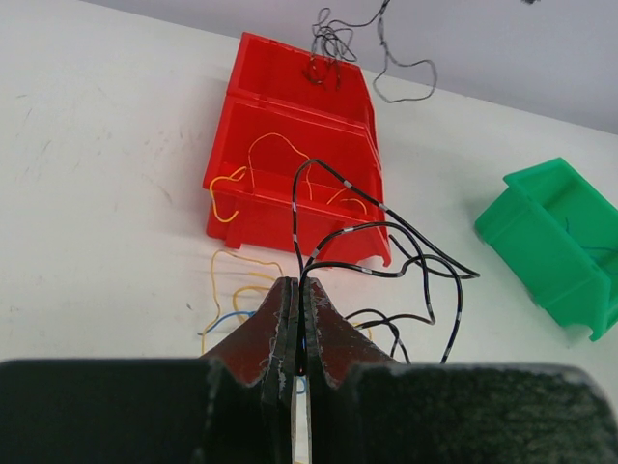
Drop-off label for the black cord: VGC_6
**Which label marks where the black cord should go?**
The black cord should go to the spot labeled VGC_6.

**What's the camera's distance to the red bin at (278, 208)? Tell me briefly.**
The red bin at (278, 208) sits about 0.338 m away.

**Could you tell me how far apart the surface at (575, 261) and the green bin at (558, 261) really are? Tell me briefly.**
About 0.017 m apart.

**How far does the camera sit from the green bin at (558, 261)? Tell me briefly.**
Roughly 0.423 m from the viewpoint.

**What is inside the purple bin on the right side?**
The bin on the right is green, not purple, and a thin dark strand is visible inside it.

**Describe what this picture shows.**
A dark gripper holds a looped black cord with pale markings above a white surface, with a red bin, a green bin and some yellow and blue cords around it.

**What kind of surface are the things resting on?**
A plain white surface

